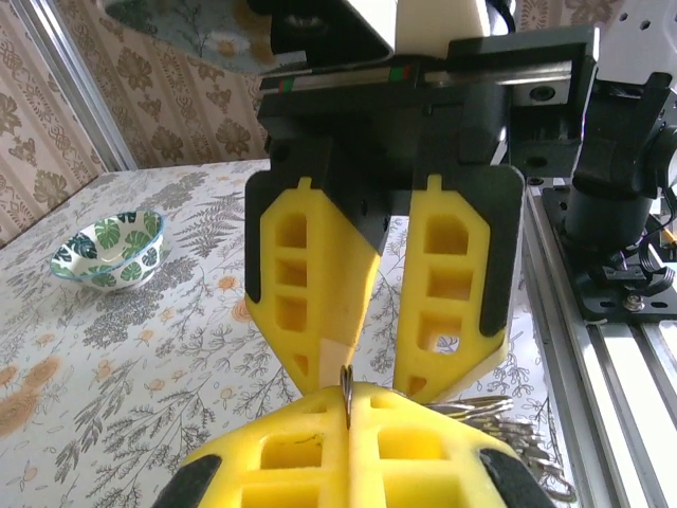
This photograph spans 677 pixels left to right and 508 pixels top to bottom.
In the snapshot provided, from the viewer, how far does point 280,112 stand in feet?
0.393

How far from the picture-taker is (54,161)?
700mm

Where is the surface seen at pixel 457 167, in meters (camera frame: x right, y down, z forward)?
(0.027, -0.021, 0.098)

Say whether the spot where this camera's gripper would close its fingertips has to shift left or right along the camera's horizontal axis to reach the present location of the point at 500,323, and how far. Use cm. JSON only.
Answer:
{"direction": "right", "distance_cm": 3.5}

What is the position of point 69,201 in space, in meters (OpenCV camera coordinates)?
(-0.468, -0.091, 0.700)

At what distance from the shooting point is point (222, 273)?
456mm

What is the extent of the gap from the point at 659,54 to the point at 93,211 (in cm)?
71.8

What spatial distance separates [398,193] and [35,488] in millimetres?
335

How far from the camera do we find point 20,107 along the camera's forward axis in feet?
2.120

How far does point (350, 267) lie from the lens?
128 mm

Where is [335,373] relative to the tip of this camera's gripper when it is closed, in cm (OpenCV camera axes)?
(-0.4, 0.0, 2.8)

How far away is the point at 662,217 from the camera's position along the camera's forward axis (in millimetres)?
394

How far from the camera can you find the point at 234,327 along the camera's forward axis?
38.5 cm

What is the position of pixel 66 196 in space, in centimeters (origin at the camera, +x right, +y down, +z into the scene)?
(-48.8, -10.3, 72.1)

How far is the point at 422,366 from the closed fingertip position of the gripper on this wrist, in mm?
21

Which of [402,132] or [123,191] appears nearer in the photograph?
[402,132]

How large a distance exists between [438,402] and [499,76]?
85mm

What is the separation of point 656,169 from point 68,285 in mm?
599

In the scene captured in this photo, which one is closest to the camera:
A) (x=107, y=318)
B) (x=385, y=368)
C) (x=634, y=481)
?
(x=634, y=481)

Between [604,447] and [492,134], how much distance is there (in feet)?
0.804

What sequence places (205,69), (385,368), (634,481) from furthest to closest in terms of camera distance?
(205,69) → (385,368) → (634,481)

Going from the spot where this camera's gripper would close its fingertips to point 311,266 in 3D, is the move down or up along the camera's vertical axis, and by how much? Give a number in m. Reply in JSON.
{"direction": "up", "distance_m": 0.031}

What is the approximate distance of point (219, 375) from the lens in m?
0.344

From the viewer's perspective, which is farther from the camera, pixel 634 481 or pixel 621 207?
pixel 621 207

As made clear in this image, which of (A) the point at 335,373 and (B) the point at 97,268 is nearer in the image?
(A) the point at 335,373

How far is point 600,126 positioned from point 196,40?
309 mm

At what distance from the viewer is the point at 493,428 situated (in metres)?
0.098
